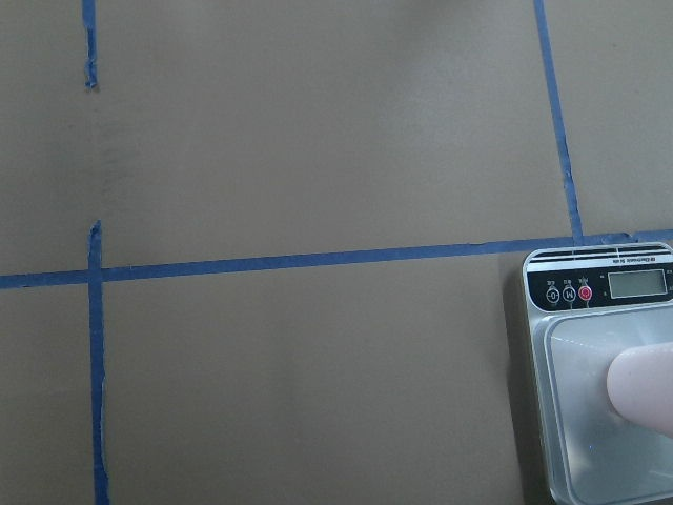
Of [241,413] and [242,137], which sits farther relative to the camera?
[242,137]

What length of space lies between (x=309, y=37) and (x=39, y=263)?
282 millimetres

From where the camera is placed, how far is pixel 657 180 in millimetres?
452

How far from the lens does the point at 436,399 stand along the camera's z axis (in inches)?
15.43

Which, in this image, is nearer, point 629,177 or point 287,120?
point 287,120

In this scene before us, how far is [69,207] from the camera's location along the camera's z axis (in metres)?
0.370

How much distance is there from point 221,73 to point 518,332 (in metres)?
0.328

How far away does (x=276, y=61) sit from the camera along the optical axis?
412 millimetres

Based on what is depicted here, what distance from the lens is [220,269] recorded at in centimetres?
38.1

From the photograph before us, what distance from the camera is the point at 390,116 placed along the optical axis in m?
0.421

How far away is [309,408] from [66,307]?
0.196m

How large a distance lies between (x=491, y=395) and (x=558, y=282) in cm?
10.8

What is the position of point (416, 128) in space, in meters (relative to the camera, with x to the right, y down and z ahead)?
(0.069, -0.109, 0.423)

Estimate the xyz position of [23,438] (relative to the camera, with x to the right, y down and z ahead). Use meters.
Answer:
(-0.221, 0.129, 0.344)

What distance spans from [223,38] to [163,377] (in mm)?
277

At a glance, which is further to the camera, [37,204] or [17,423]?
[37,204]

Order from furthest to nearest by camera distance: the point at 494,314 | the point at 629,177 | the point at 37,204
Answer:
the point at 629,177, the point at 494,314, the point at 37,204

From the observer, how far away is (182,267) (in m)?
0.377

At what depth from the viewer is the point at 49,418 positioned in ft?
1.143

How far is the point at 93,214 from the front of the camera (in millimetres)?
372

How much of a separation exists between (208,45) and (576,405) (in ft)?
1.346

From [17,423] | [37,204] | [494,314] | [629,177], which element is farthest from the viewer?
[629,177]

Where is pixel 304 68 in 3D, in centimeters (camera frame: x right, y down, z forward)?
(-2.8, -15.8, 41.4)
